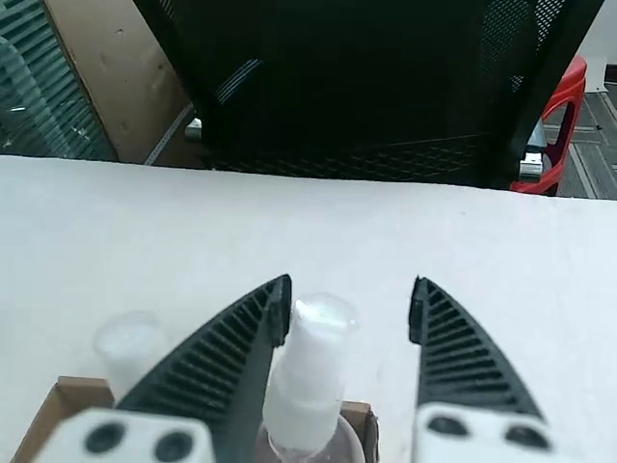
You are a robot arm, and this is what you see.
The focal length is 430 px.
By my estimate, the spot at pixel (479, 442) is seven centimetres from the camera.
By my estimate, the spot at pixel (17, 181) is forty-four centimetres from the camera.
By my estimate, the spot at pixel (379, 278) is thirty-four centimetres from the camera.
By my estimate, the spot at pixel (268, 310) is twelve centimetres from the camera.
By my estimate, the spot at pixel (475, 414) is eight centimetres from the camera.
By my estimate, the spot at pixel (70, 331) is thirty-one centimetres from the camera.
